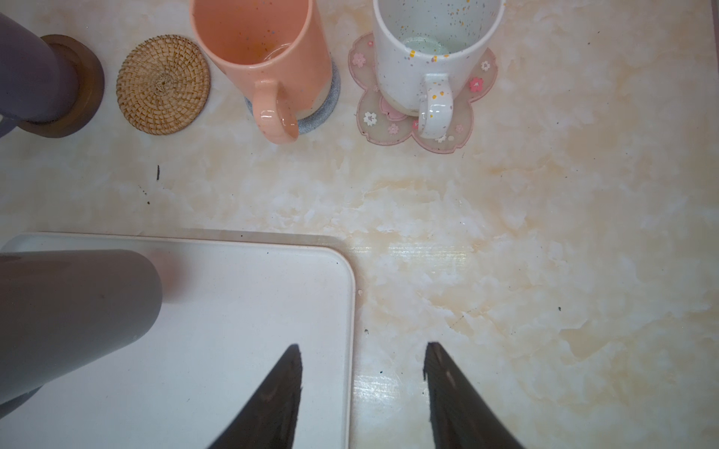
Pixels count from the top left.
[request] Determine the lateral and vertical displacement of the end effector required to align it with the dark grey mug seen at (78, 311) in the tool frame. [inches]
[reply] left: 6.7in and down: 1.2in
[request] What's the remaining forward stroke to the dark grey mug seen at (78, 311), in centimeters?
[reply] 5.1cm
